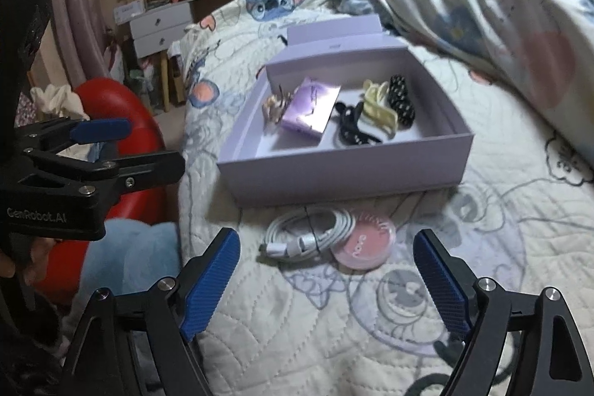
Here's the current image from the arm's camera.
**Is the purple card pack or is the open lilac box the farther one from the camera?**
purple card pack

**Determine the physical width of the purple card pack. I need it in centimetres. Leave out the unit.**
5.3

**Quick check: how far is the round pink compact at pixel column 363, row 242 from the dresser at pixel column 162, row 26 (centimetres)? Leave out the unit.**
159.8

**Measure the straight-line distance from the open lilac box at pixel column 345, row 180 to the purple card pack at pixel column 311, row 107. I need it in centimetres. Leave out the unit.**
12.0

